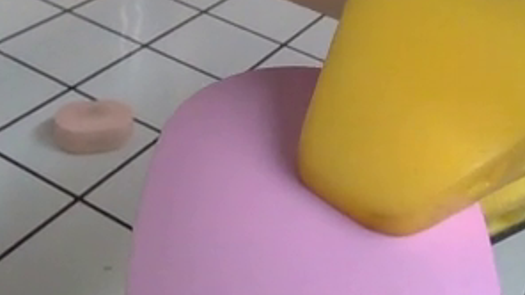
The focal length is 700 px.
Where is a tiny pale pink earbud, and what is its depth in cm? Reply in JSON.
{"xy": [93, 125], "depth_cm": 52.7}
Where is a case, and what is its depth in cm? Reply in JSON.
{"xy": [305, 276], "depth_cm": 7.2}
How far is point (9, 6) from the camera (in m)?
0.705
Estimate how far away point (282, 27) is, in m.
0.754
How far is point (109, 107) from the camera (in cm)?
54.5
